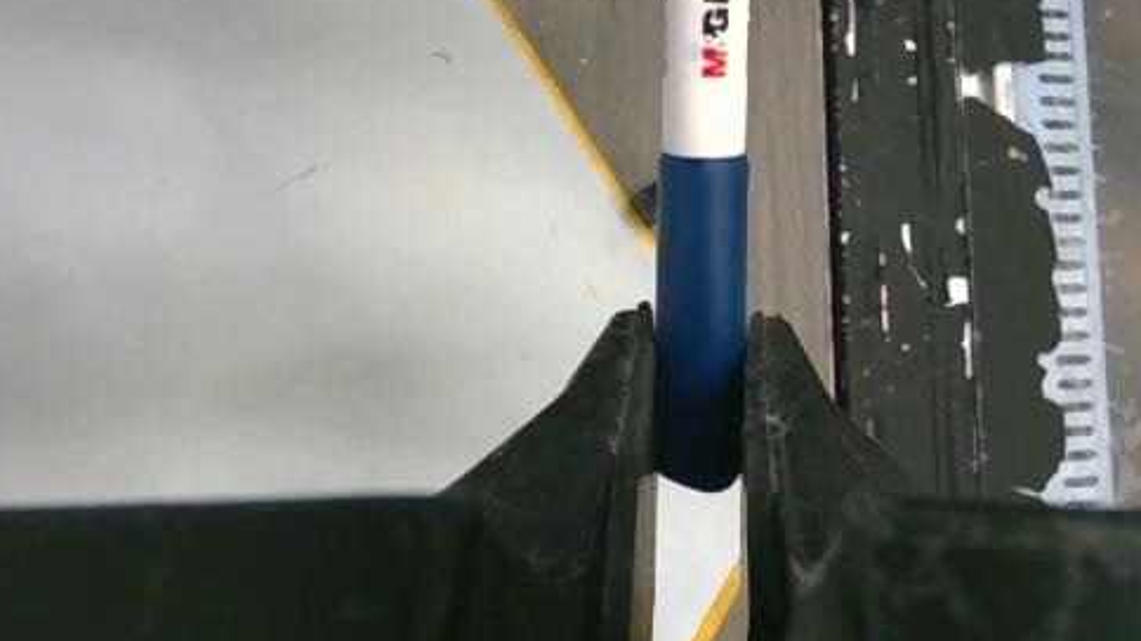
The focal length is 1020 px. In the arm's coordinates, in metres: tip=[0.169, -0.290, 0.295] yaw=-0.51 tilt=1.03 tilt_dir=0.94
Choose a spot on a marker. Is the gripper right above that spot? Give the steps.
Marker: pixel (691, 168)
Where the gripper would land: (692, 337)
Offset right in the image ≈ -0.006 m
Offset up in the image ≈ 0.019 m
Image right, in the arm's axes = (cos(yaw), sin(yaw)) = (cos(-0.51), sin(-0.51)) = (0.873, -0.488)
Image up, in the arm's axes = (-sin(yaw), cos(yaw)) = (0.488, 0.873)
Move = offset right × image right + offset up × image up = -0.006 × (0.873, -0.488) + 0.019 × (0.488, 0.873) = (0.004, 0.020) m
New position = tip + move = (0.169, -0.290) + (0.004, 0.020) = (0.173, -0.270) m
Distance to move = √(0.004² + 0.020²) = 0.02040 m
Lined up (within 0.02 m)? 0.02040 ≥ 0.02, so no
